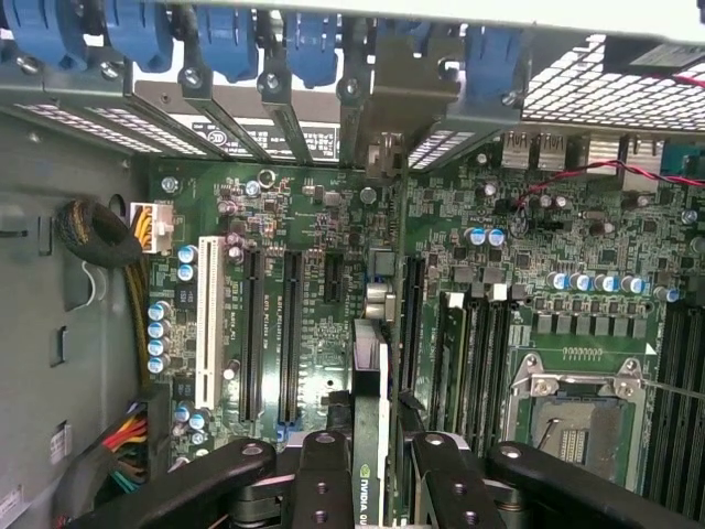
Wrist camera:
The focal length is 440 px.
<question>the depth at the green printed motherboard at pixel x=551, y=220?</question>
<answer>8.8 inches</answer>
<question>The square steel processor socket at pixel x=572, y=419 is it farther from camera than point x=225, y=499? Return a boolean.</question>
<answer>True</answer>
<question>Camera distance of the thin black gpu at pixel x=370, y=408?</question>
<answer>5.1 inches</answer>
<question>Is distance camera to point x=87, y=162 smaller than 5 inches? Return a boolean.</question>
<answer>False</answer>
<question>Seen from the camera, which is farther off, point x=116, y=434 or point x=153, y=75?</question>
<answer>Point x=116, y=434</answer>
